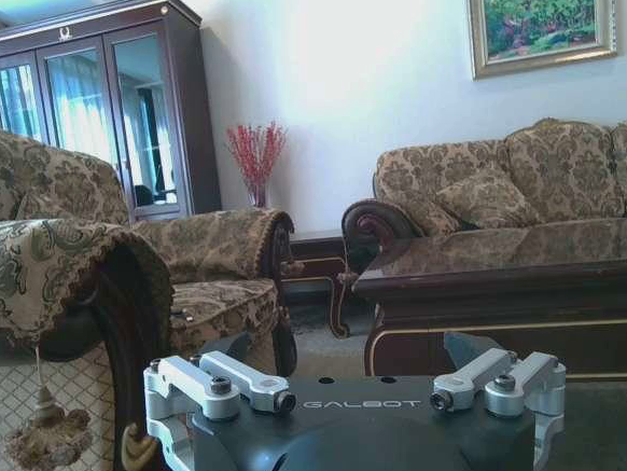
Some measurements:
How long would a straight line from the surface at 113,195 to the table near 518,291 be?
150 cm

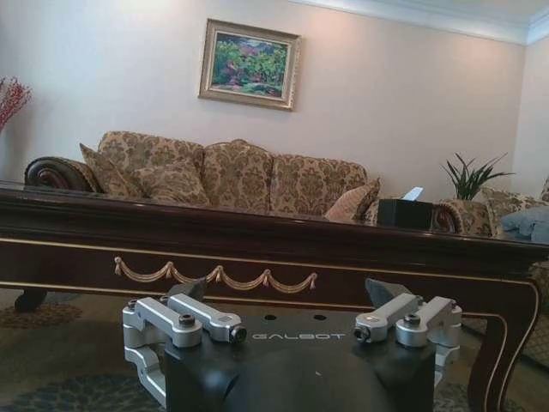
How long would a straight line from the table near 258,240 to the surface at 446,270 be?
48 cm

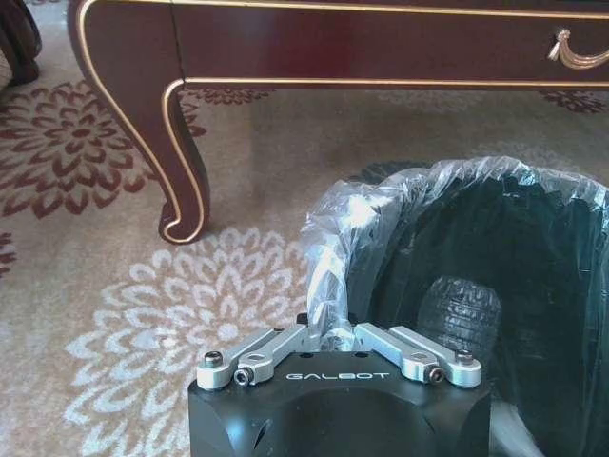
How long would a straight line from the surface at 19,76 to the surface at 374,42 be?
108 cm

